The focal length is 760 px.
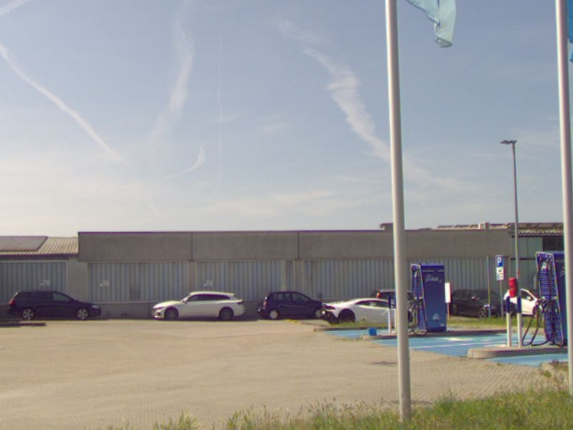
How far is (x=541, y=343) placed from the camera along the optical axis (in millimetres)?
19269

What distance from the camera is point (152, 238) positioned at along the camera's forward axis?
40.6m

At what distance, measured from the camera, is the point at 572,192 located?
28.4ft

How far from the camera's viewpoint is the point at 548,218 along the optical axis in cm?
4716

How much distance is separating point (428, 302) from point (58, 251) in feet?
73.0

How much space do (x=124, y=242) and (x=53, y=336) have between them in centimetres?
1504

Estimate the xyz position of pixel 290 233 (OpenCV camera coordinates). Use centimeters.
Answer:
(13, 98, 4257)

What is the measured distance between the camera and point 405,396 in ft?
37.4

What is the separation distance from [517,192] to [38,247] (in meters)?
26.9

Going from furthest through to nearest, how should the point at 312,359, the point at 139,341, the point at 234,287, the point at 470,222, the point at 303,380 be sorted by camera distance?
the point at 470,222 → the point at 234,287 → the point at 139,341 → the point at 312,359 → the point at 303,380

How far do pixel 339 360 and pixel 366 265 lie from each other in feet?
83.7

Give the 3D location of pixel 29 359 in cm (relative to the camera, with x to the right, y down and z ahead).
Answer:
(-591, 321, 1675)

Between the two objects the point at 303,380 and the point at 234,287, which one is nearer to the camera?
the point at 303,380

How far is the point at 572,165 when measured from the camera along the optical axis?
8.69m

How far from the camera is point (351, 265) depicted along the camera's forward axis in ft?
142

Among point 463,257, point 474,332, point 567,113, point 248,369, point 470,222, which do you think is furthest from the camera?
point 470,222

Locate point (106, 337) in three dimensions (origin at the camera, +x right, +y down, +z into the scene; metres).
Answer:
(-6.13, 4.00, 25.09)

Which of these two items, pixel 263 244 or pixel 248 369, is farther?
pixel 263 244

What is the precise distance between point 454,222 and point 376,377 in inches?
1667

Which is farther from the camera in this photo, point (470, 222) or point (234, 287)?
point (470, 222)

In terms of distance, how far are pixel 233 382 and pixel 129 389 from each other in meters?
2.03

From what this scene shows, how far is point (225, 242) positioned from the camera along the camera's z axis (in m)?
41.6

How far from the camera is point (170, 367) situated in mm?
15919
